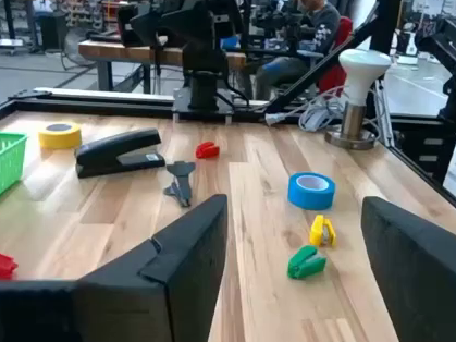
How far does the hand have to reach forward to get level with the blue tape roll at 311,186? 0.337 m from the fingertips.
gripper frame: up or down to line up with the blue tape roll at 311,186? It's down.
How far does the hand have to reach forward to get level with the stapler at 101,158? 0.352 m from the fingertips.
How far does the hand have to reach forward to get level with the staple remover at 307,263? 0.185 m from the fingertips.
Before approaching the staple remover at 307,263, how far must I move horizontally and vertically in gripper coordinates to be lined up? It's 0.029 m right and 0.153 m down in the gripper's frame.
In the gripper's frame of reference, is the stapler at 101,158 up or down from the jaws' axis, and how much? The up/down move of the end effector in its own frame that lines it up with the stapler at 101,158 is 0.108 m down.
